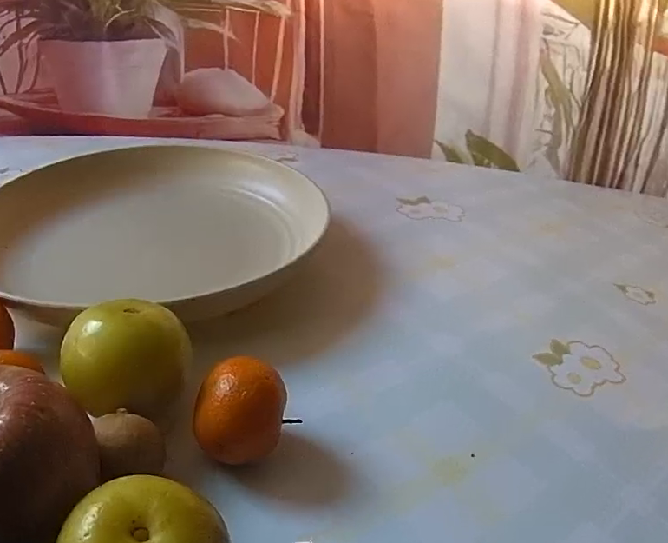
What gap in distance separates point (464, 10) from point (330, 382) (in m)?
0.44

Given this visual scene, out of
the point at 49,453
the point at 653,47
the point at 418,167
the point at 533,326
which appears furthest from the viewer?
the point at 653,47

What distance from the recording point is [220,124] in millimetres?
624

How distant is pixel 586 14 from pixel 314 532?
53.8 centimetres

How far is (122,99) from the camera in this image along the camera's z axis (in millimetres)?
618

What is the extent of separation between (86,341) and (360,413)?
0.10m

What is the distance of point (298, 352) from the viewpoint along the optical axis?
270 mm

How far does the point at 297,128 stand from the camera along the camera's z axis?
0.63 m

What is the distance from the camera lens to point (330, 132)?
2.065ft

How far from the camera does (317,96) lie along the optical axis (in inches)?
24.03

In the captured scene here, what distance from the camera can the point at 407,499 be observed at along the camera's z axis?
0.21 metres

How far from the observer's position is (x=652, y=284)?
0.36 meters

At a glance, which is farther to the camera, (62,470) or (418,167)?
(418,167)

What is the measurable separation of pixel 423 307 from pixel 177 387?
139 mm

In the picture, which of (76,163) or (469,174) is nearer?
(76,163)

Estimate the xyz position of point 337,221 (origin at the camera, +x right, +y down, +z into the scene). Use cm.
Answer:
(0.3, -3.0, 38.7)

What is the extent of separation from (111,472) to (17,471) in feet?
0.15

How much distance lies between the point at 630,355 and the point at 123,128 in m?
0.52

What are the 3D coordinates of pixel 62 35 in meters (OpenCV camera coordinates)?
(-0.257, -0.252, 0.591)

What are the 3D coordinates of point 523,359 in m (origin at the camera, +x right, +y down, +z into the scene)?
(0.086, 0.035, 0.281)

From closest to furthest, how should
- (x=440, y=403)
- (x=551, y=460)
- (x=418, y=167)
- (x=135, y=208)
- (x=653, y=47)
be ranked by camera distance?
(x=551, y=460) < (x=440, y=403) < (x=135, y=208) < (x=418, y=167) < (x=653, y=47)

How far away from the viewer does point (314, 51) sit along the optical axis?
58.8cm

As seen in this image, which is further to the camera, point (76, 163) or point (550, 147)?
point (550, 147)
